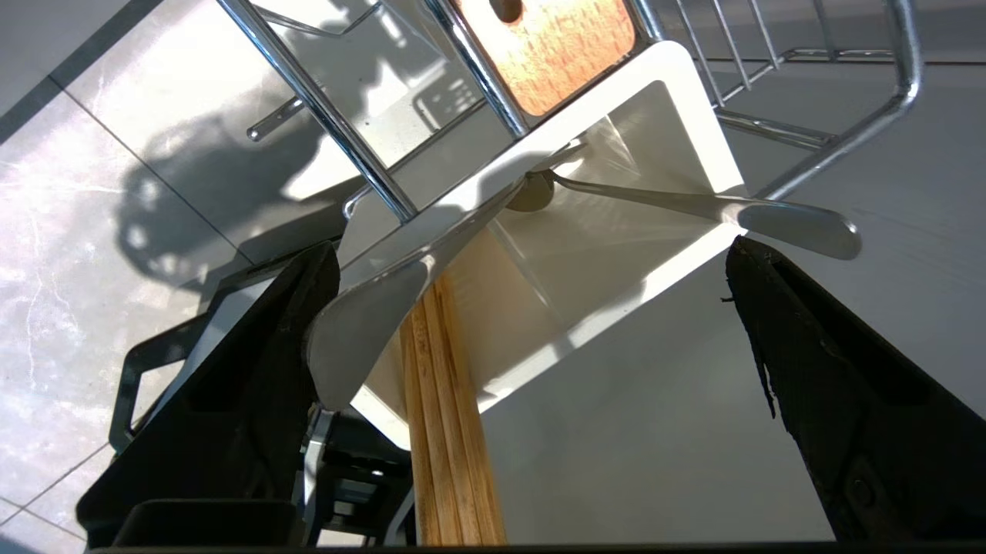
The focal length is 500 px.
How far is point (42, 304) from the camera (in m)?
0.70
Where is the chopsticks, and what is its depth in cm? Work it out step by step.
Position in the image: (446, 432)
Opposite edges: (407, 417), (477, 408)
Size in pixels = sqrt((477 - 407)**2 + (417 - 408)**2) = 71 px
Actual size ~ 2.6 cm
Depth = focal length * actual size / size in pixels = 500 * 2.6 / 71 = 18.3 cm
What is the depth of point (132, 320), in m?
0.73
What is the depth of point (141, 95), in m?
0.62
